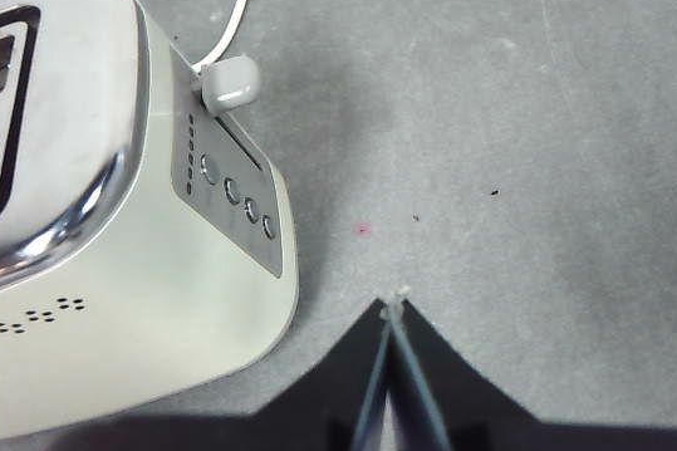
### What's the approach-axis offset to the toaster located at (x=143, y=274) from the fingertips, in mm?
The approach-axis offset between the TCP and the toaster located at (x=143, y=274) is 87 mm.

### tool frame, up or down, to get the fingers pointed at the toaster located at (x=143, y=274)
For pointing at the toaster located at (x=143, y=274), the required vertical shift in the tool frame is down.

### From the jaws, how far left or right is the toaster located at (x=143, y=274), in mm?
The off-center distance of the toaster located at (x=143, y=274) from the gripper centerline is 103 mm left.

